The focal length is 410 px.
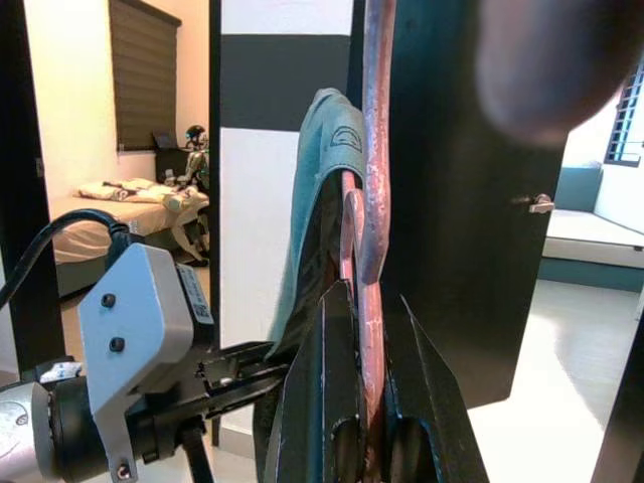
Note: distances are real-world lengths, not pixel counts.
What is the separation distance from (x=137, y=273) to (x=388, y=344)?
0.108 meters

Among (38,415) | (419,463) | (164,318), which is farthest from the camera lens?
(38,415)

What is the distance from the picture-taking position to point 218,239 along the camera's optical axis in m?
1.020

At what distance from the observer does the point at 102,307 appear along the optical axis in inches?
6.09

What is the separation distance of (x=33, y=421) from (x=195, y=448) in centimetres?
7.6

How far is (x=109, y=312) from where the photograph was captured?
15.2 cm

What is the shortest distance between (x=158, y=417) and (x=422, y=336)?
0.172 m

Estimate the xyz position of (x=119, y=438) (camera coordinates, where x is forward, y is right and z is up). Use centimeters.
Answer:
(16.9, -8.5, -8.4)

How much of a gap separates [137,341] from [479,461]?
118 mm

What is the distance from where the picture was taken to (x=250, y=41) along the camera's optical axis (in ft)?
2.953

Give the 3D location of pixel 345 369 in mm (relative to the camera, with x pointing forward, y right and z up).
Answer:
(69, 4, -23)

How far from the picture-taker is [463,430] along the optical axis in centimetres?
6.5

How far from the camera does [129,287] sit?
0.486 feet

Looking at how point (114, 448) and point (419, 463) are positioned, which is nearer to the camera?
point (419, 463)

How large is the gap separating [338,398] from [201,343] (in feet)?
0.319

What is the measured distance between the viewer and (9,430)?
186 mm

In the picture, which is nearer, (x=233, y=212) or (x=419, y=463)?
(x=419, y=463)

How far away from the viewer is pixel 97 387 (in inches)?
5.85

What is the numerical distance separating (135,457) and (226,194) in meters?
0.827

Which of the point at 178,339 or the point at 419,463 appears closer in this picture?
the point at 419,463

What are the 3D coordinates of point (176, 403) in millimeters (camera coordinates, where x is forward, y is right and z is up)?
(199, -72, -82)

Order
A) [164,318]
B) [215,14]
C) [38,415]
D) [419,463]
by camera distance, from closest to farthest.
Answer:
[419,463] < [164,318] < [38,415] < [215,14]

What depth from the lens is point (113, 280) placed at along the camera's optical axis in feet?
0.506
